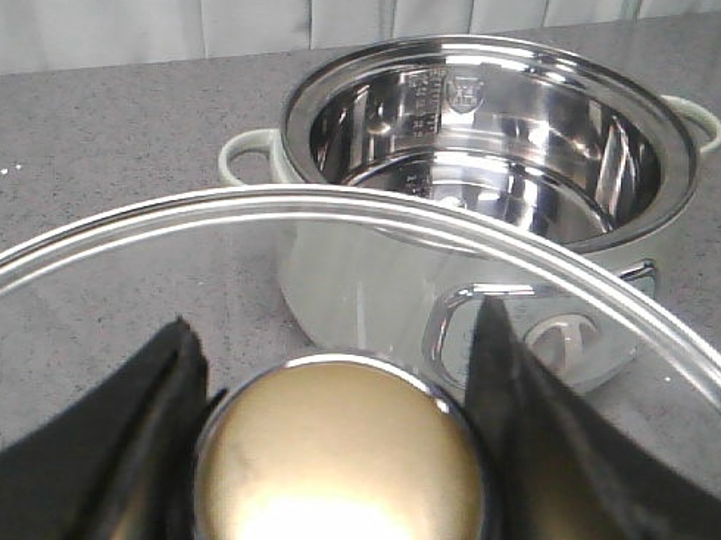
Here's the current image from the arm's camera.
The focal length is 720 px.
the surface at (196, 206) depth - 7.7in
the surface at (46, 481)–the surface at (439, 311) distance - 9.9in
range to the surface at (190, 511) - 3.7in
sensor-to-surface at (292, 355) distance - 4.3in
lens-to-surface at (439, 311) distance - 12.5in
